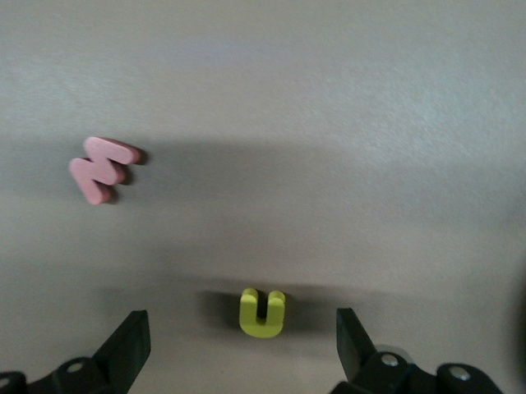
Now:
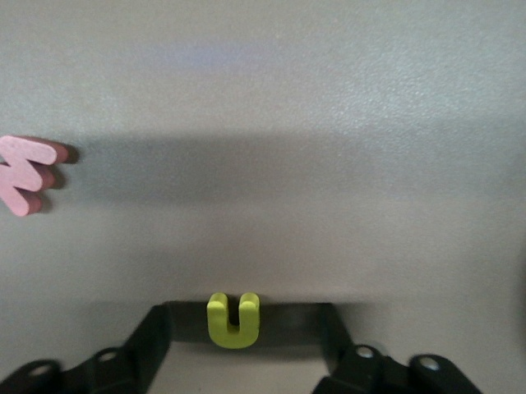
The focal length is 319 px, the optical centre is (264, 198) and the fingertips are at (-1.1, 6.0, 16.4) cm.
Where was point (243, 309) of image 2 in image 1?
[272, 305]
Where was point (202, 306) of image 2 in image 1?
[231, 296]
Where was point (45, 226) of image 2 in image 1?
[110, 215]
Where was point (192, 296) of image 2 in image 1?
[218, 286]
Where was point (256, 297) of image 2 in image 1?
[282, 295]
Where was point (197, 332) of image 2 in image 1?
[222, 319]
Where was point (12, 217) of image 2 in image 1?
[85, 204]
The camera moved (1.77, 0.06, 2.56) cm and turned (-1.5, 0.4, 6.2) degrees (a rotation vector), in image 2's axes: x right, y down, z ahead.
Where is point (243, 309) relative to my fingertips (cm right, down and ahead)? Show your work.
In image 1: (272, 305)
Lens distortion: small
With the camera's turn undone = (272, 305) rotated by (1.5, -0.4, -6.2) degrees = (281, 294)
Disparity in x = 281 − 243 = 38 px
Pixels from centre = 281 − 264 = 17 px
Depth = (focal length × move right − pixels from centre × move ahead) ÷ disparity = (319 × 1.77 − 17 × 2.56) ÷ 38 = (564.63 − 43.52) ÷ 38 = 521.11 ÷ 38 = 13.7 cm
Right of the camera = (x − centre x) × depth ÷ focal length = (243 − 264) × 13.7 ÷ 319 = -0.9 cm
Down from the camera = (y − centre y) × depth ÷ focal length = (309 − 198) × 13.7 ÷ 319 = 4.8 cm
Offset = (right, down, depth) − fingertips = (-0.9, 4.8, 13.7) − (-1.1, 6.0, 16.4) = (0.2, -1.2, -2.7) cm
Would closing now pinch that exact spot? maybe
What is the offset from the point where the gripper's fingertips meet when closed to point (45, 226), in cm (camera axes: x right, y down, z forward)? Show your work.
In image 1: (110, 215)
Lens distortion: small
With the camera's turn undone = (110, 215) rotated by (1.5, -0.4, -6.2) degrees = (110, 223)
Disparity in x = 110 − 45 = 65 px
Pixels from centre = 110 − 264 = -154 px
Depth = (focal length × move right − pixels from centre × move ahead) ÷ disparity = (319 × 1.77 − (-154) × 2.56) ÷ 65 = (564.63 − (-394.24)) ÷ 65 = 958.87 ÷ 65 = 14.8 cm
Right of the camera = (x − centre x) × depth ÷ focal length = (45 − 264) × 14.8 ÷ 319 = -10.2 cm
Down from the camera = (y − centre y) × depth ÷ focal length = (226 − 198) × 14.8 ÷ 319 = 1.3 cm
Offset = (right, down, depth) − fingertips = (-10.2, 1.3, 14.8) − (-1.1, 6.0, 16.4) = (-9.1, -4.7, -1.6) cm
Would closing now pinch that exact spot? no
